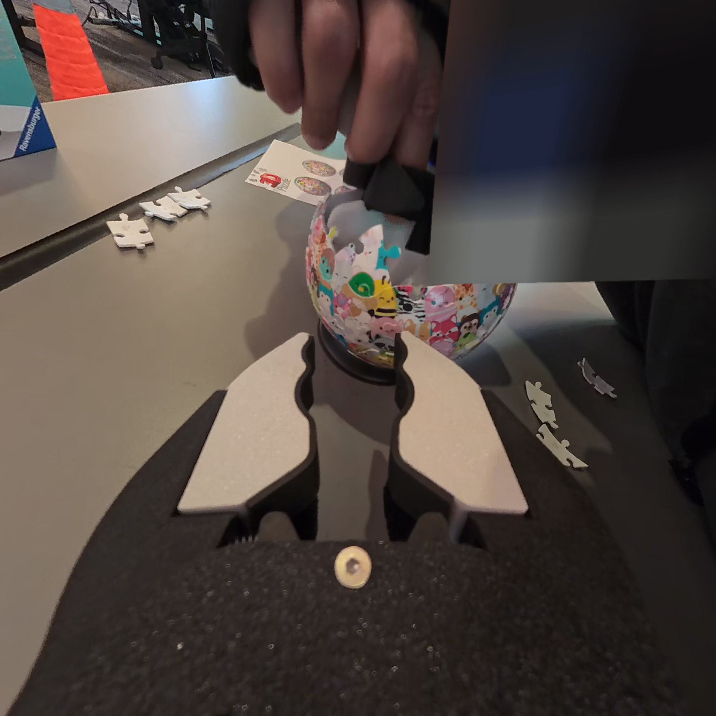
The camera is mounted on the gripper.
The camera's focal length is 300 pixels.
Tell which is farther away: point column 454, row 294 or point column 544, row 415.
Point column 544, row 415

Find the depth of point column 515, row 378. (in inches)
About 10.8 inches

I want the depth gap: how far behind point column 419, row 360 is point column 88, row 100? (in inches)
About 8.9 inches

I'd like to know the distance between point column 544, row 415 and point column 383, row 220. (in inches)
About 8.4 inches

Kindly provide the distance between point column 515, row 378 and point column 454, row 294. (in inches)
About 6.5 inches

